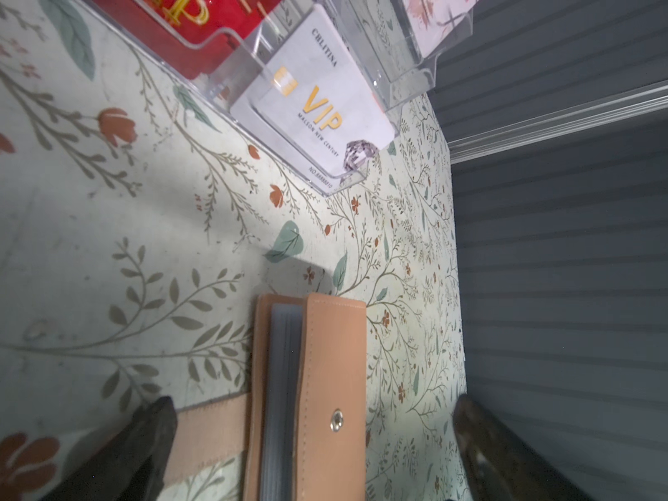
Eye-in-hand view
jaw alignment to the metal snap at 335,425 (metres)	right by 0.01, down by 0.04
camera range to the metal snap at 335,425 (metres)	0.13
